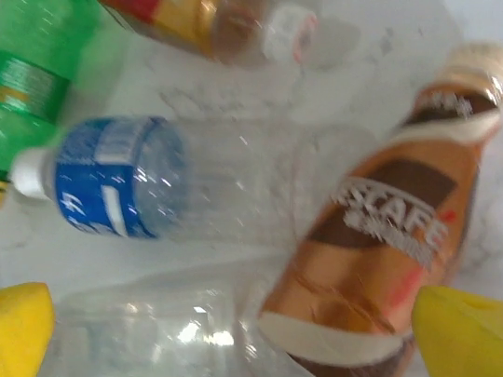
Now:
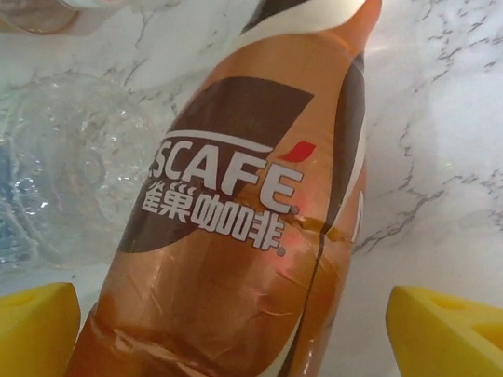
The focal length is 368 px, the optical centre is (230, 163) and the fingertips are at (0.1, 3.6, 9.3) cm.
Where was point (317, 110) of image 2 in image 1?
[459, 193]
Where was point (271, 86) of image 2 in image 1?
[435, 171]
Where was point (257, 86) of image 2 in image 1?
[427, 169]
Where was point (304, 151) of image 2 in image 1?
[450, 215]
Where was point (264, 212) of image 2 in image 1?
[424, 244]
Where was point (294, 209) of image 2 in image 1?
[439, 248]
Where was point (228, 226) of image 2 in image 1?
[406, 248]
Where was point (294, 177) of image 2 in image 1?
[444, 230]
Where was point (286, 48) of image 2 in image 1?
[445, 149]
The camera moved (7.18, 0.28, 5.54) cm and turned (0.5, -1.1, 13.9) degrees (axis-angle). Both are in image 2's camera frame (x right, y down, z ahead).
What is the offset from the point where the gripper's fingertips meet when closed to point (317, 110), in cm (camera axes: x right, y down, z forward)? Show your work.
Match in image 1: (459, 193)
Lens distortion: small
Without the rotation = (459, 193) rotated by (-0.5, 1.1, -13.9) degrees = (470, 139)
Shift in x = 470 − 317 = 153 px
Pixels from centre = 470 − 230 = 240 px
Depth = (focal length × move right − pixels from centre × move ahead) / shift = (368 × 7.18 − 240 × 5.54) / 153 = (2642.24 − 1329.6) / 153 = 1312.64 / 153 = 8.6 cm
Right of the camera = (x − centre x) × depth / focal length = (317 − 230) × 8.6 / 368 = 2.0 cm
Down from the camera = (y − centre y) × depth / focal length = (110 − 163) × 8.6 / 368 = -1.2 cm
From the fingertips = (right, down, depth) − fingertips = (2.0, -1.2, 8.6) − (0.1, 3.6, 9.3) = (1.9, -4.8, -0.7) cm
If I closed now, would that point be between the fingertips? no
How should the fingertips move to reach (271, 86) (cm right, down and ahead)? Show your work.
Match in image 1: (435, 171)
Lens distortion: small
Without the rotation = (435, 171) rotated by (-0.5, 1.1, -13.9) degrees = (440, 123)
Shift in x = 440 − 271 = 169 px
Pixels from centre = 440 − 230 = 210 px
Depth = (focal length × move right − pixels from centre × move ahead) / shift = (368 × 7.18 − 210 × 5.54) / 169 = (2642.24 − 1163.4) / 169 = 1478.84 / 169 = 8.8 cm
Right of the camera = (x − centre x) × depth / focal length = (271 − 230) × 8.8 / 368 = 1.0 cm
Down from the camera = (y − centre y) × depth / focal length = (86 − 163) × 8.8 / 368 = -1.8 cm
From the fingertips = (right, down, depth) − fingertips = (1.0, -1.8, 8.8) − (0.1, 3.6, 9.3) = (0.9, -5.4, -0.5) cm
If I closed now, would that point be between the fingertips? no
